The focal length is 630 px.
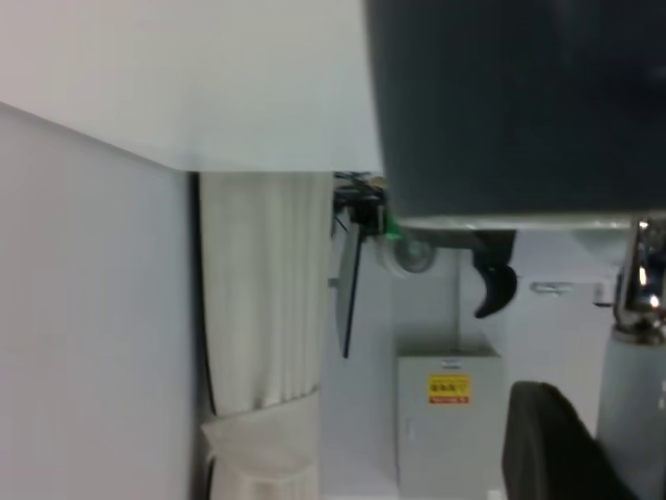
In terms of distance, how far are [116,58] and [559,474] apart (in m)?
0.282

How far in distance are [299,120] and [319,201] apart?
424 millimetres

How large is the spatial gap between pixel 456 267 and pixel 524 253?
343 millimetres

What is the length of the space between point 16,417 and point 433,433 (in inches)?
108.88

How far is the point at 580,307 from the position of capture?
9.504 ft

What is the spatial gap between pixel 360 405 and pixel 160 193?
2.494 metres

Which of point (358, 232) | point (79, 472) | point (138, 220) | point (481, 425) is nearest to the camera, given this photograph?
point (79, 472)

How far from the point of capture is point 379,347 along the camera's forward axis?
3.027 m

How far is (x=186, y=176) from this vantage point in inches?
31.88

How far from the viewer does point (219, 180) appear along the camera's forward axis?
32.35 inches

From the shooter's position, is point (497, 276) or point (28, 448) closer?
point (28, 448)

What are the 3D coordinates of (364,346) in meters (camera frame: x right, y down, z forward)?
(0.177, 0.435, 3.033)

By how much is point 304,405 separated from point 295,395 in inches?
0.76

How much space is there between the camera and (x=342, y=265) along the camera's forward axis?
2.374 meters

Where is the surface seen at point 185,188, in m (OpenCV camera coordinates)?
(-0.181, -0.086, 0.809)

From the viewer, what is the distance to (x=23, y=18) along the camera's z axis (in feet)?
0.825

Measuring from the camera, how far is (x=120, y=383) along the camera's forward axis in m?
0.626

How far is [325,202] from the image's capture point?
876 mm

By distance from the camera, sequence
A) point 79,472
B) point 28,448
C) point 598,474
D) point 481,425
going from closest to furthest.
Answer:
point 598,474
point 28,448
point 79,472
point 481,425

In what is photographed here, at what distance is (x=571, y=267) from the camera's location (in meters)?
2.726

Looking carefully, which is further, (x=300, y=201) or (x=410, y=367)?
(x=410, y=367)

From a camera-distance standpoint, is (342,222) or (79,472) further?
(342,222)

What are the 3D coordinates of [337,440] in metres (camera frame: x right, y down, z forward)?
(0.047, 0.895, 3.080)
